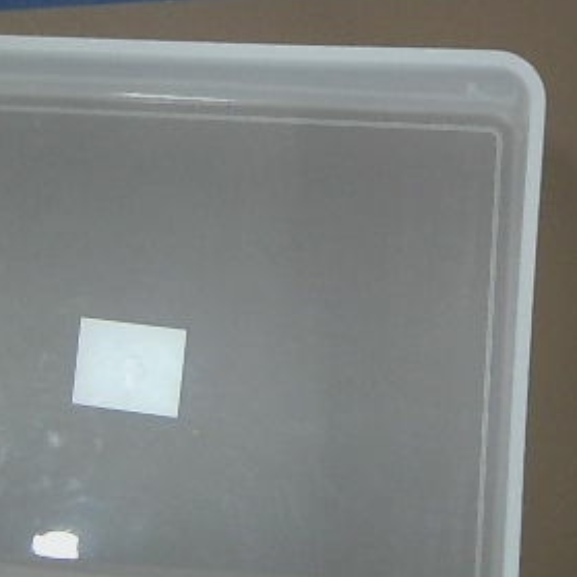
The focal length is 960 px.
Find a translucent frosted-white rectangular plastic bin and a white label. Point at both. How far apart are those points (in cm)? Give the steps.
Translucent frosted-white rectangular plastic bin: pixel (145, 329), depth ≈ 39.1 cm
White label: pixel (127, 365), depth ≈ 39.1 cm
Offset across the image ≈ 1.6 cm
Depth offset = 39.1 − 39.1 = 0.0 cm
Distance = √(offset across the image² + depth offset²) = √(1.6² + 0.0²) = 1.6 cm
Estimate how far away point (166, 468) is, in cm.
38.7
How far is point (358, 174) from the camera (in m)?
0.382
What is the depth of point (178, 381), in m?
0.388
